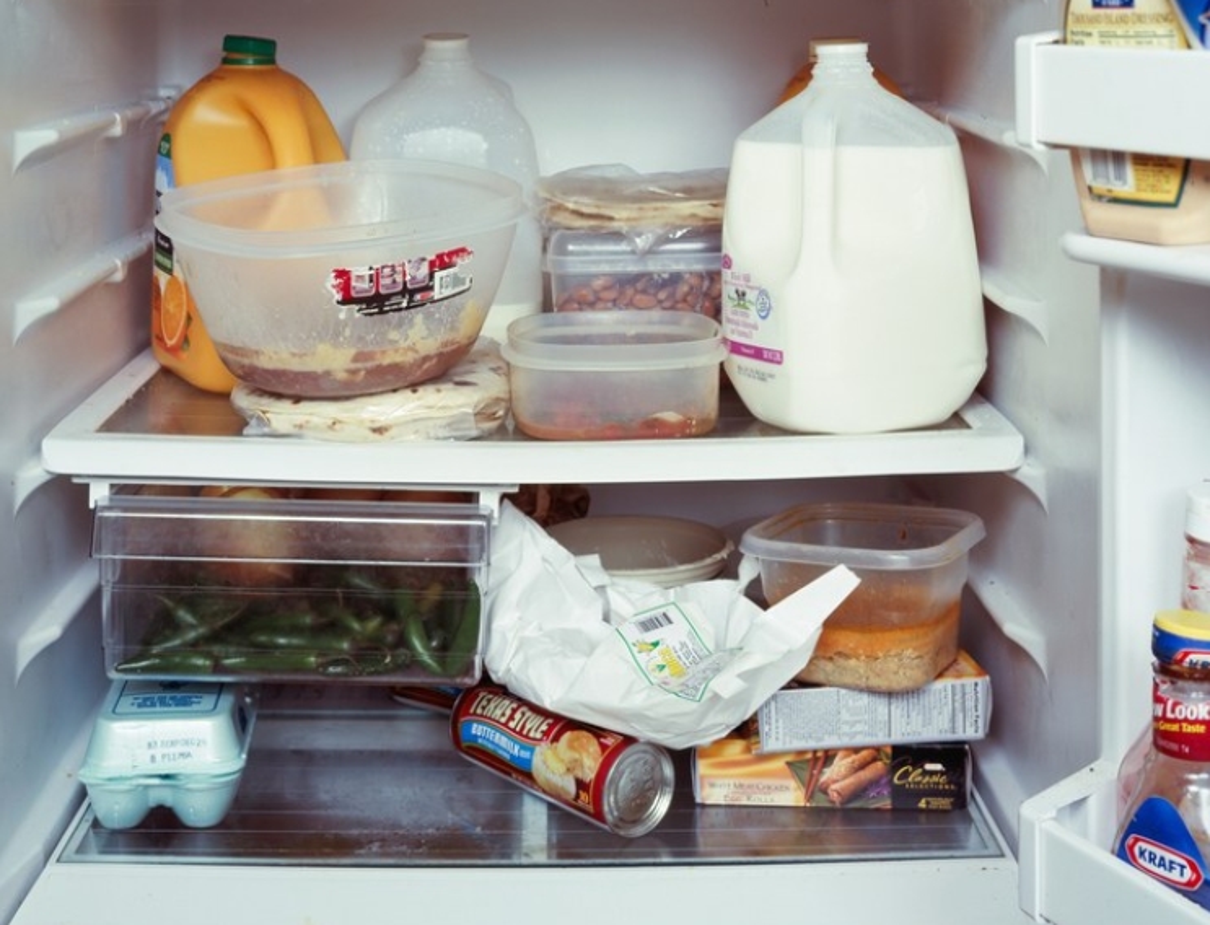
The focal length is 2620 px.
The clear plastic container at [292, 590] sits six feet from the camera.
